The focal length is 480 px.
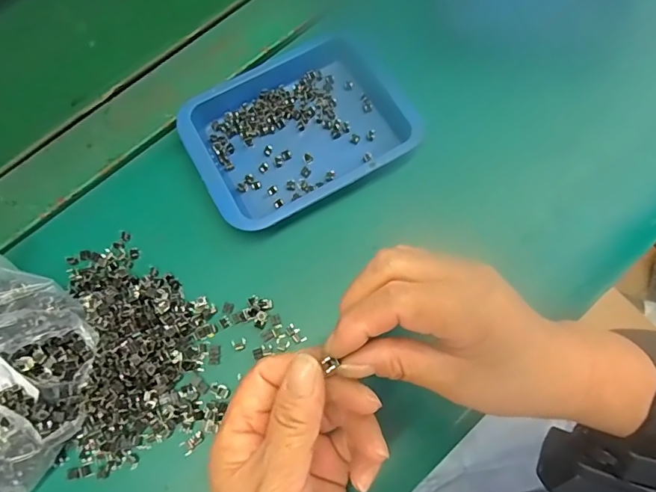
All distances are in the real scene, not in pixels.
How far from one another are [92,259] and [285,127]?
169mm

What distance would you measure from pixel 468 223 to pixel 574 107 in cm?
13.9

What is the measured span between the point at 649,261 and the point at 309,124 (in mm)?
999

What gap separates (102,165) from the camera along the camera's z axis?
36.2cm

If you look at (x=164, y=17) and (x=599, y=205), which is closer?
(x=599, y=205)

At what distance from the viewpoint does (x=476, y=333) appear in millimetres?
202

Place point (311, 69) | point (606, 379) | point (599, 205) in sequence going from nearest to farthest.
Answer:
1. point (606, 379)
2. point (599, 205)
3. point (311, 69)

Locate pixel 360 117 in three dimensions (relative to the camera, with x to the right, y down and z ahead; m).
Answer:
(0.025, -0.098, 0.366)

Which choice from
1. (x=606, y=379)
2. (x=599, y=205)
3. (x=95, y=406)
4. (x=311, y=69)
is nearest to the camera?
(x=606, y=379)

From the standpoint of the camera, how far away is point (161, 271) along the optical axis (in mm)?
335

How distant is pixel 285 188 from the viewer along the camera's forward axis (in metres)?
0.348

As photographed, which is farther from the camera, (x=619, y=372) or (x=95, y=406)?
(x=95, y=406)

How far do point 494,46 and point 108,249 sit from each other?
1.147 feet

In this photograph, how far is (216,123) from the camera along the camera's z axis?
1.205 feet

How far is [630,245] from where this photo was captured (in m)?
0.329

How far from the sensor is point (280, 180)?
351mm

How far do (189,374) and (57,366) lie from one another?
80 mm

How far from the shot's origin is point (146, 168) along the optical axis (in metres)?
0.366

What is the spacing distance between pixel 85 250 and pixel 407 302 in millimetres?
251

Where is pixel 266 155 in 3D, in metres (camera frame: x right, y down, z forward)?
(-0.046, -0.067, 0.357)

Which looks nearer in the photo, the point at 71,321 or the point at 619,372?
the point at 619,372

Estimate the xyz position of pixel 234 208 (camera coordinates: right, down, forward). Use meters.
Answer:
(-0.064, -0.025, 0.327)

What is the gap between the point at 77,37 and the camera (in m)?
0.409
